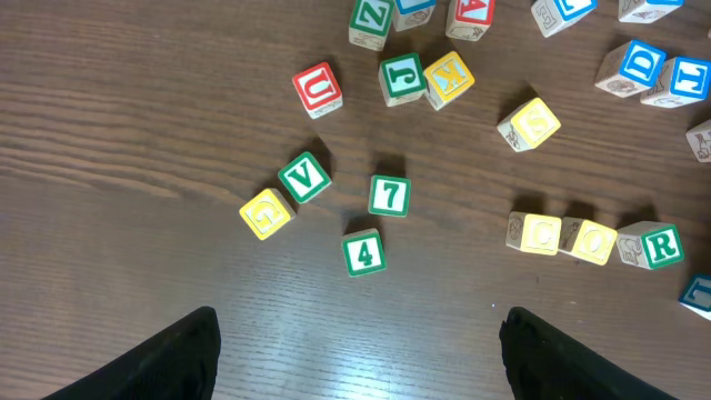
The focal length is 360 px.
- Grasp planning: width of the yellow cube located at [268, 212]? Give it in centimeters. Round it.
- 3 cm
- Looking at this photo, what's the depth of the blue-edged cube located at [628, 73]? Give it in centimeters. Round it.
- 28 cm
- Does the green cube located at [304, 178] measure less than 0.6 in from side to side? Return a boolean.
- false
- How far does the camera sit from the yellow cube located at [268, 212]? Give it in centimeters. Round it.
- 28 cm
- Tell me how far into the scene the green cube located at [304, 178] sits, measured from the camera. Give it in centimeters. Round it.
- 28 cm
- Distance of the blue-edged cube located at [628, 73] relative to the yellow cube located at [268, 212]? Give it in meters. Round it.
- 0.30 m
